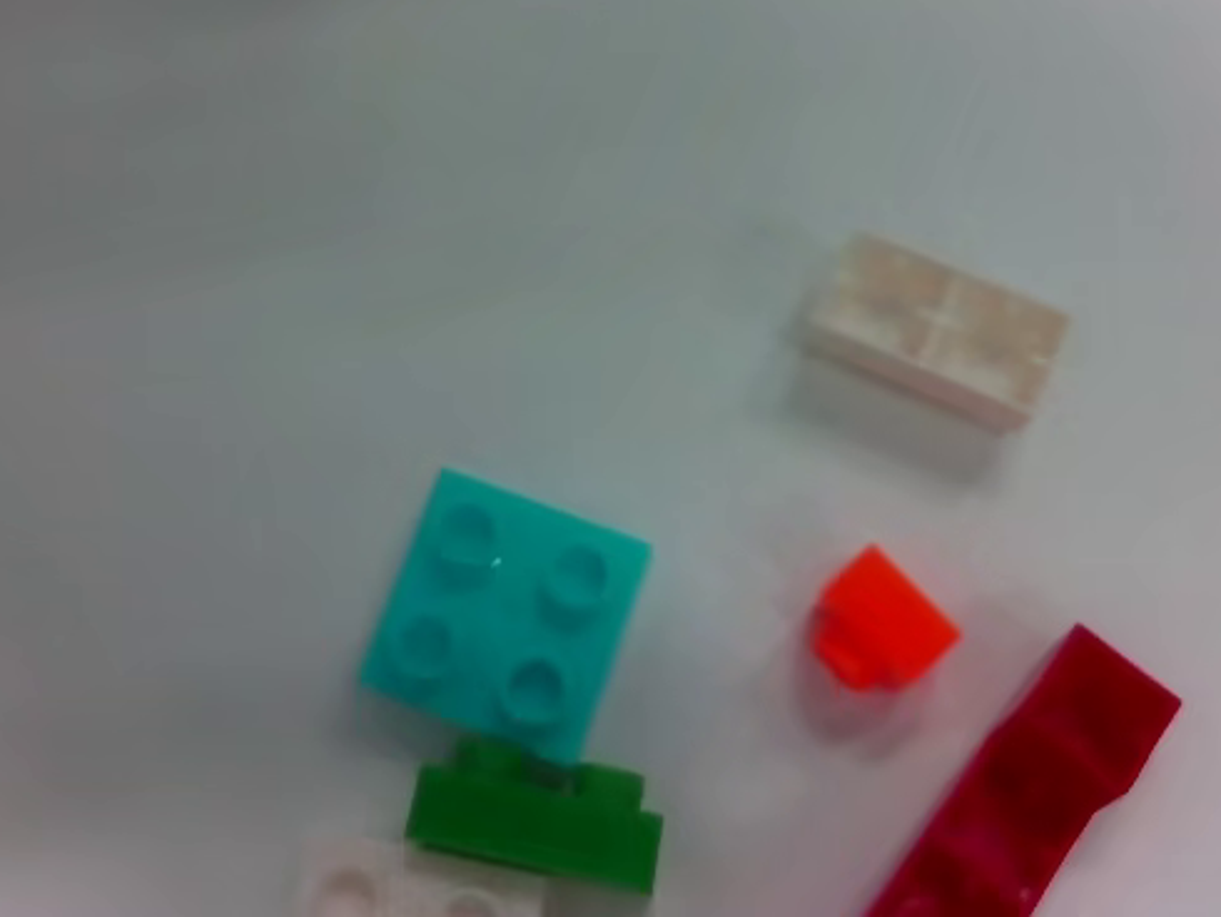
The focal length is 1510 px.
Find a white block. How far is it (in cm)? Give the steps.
Location: (910, 320)
Endpoints: (833, 283), (1044, 378)
Apparent span = sqrt((1044 - 833)^2 + (378 - 283)^2) = 231 px
Physical span ≈ 2.9 cm
Distance = focal length * physical span / apparent span = 1510 * 2.9 / 231 = 19.0 cm
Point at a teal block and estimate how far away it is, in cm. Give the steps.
Location: (497, 641)
Endpoints: (464, 728), (546, 506)
Apparent span = sqrt((546 - 464)^2 + (728 - 506)^2) = 237 px
Physical span ≈ 3.0 cm
Distance = focal length * physical span / apparent span = 1510 * 3.0 / 237 = 19.1 cm
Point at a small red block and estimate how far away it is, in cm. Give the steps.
Location: (878, 631)
Endpoints: (828, 584), (921, 677)
Apparent span = sqrt((921 - 828)^2 + (677 - 584)^2) = 132 px
Physical span ≈ 1.5 cm
Distance = focal length * physical span / apparent span = 1510 * 1.5 / 132 = 17.2 cm
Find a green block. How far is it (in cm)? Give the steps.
Location: (502, 806)
Endpoints: (417, 784), (658, 838)
Apparent span = sqrt((658 - 417)^2 + (838 - 784)^2) = 247 px
Physical span ≈ 3.0 cm
Distance = focal length * physical span / apparent span = 1510 * 3.0 / 247 = 18.3 cm
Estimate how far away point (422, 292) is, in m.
0.221
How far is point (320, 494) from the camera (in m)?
0.214
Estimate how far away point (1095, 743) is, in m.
0.186
